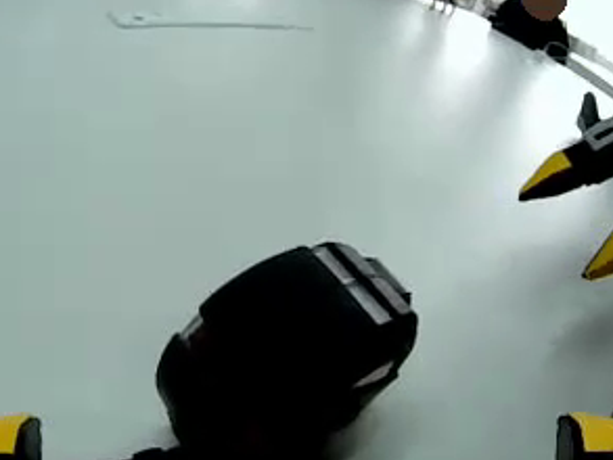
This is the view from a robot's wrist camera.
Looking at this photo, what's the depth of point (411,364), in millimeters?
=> About 222 mm
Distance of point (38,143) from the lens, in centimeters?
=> About 26.3 cm
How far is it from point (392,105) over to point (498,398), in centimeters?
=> About 36.5 cm
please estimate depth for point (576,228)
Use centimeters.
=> About 40.9 cm
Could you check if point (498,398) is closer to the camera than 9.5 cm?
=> Nope
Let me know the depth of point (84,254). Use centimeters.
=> About 21.2 cm
